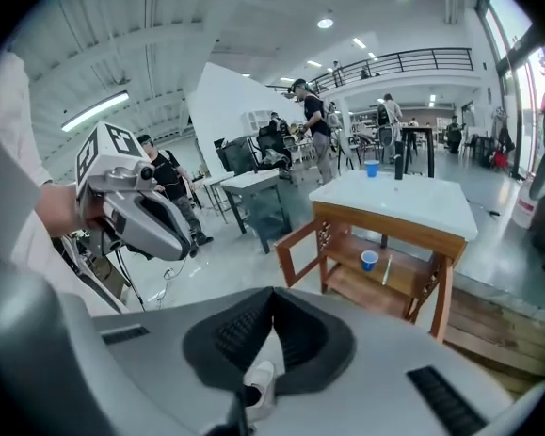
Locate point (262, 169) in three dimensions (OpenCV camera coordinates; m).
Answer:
(-0.199, -0.933, 2.607)

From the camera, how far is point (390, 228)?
372 millimetres

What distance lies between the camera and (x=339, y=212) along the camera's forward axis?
518mm

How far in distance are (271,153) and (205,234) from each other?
1.866 metres

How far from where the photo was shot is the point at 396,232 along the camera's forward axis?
14.02 inches

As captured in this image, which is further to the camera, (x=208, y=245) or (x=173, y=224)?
(x=208, y=245)

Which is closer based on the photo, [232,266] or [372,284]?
[372,284]

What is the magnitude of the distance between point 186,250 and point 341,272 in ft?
3.360

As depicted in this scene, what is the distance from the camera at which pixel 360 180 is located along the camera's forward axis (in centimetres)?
62.1

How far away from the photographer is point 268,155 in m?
2.527

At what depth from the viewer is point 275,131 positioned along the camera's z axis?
2422mm

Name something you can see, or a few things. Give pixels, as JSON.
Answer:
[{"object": "pale shoe", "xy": [258, 386]}]

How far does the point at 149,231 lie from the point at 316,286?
1.138m

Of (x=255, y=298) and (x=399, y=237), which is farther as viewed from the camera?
(x=399, y=237)

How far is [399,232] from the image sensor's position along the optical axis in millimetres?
348

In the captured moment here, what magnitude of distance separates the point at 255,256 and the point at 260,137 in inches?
88.99

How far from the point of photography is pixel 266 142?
2.553 m

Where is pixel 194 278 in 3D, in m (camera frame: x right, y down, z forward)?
(-0.873, 0.672, 1.404)
